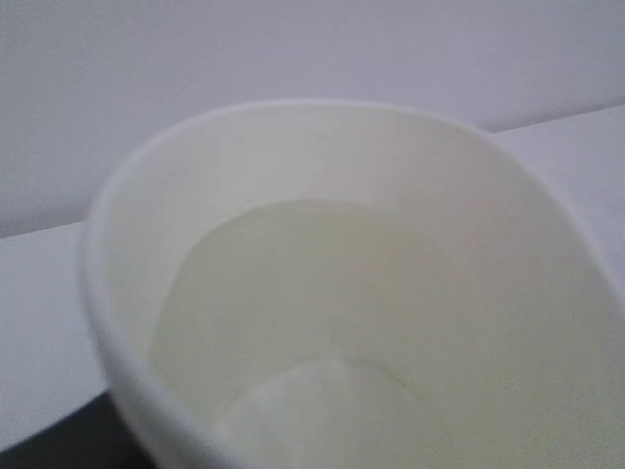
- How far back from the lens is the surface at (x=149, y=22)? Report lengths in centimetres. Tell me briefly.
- Relative to the camera, the surface at (x=149, y=22) sits at a depth of 32.1 centimetres.
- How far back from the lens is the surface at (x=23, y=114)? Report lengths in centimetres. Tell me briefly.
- Relative to the camera, the surface at (x=23, y=114) sits at a depth of 31.6 centimetres.
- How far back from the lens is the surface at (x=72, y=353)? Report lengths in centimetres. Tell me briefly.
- Relative to the camera, the surface at (x=72, y=353) sits at a depth of 25.6 centimetres.
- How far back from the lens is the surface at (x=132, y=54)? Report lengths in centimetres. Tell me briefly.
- Relative to the camera, the surface at (x=132, y=54) sits at a depth of 32.8 centimetres.
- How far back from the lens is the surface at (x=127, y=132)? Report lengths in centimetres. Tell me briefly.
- Relative to the camera, the surface at (x=127, y=132) sits at a depth of 35.8 centimetres.
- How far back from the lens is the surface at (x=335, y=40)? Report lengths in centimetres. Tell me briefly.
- Relative to the camera, the surface at (x=335, y=40) sits at a depth of 40.0 centimetres.
